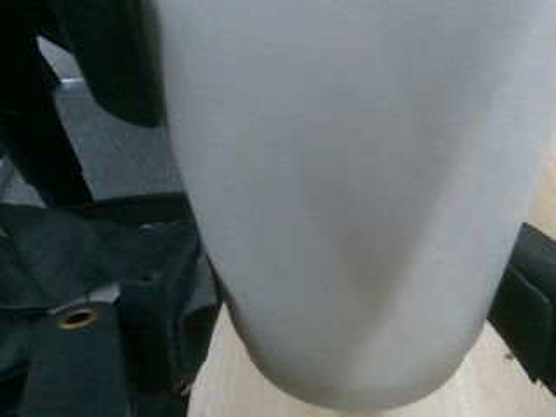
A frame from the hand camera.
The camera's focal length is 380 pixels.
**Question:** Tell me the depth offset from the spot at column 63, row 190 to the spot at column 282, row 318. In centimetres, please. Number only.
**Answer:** -34.8

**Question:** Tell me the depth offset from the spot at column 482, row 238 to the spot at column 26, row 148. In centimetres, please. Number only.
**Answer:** 31.9

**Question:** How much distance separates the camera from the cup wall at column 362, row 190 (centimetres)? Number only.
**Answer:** 5.0

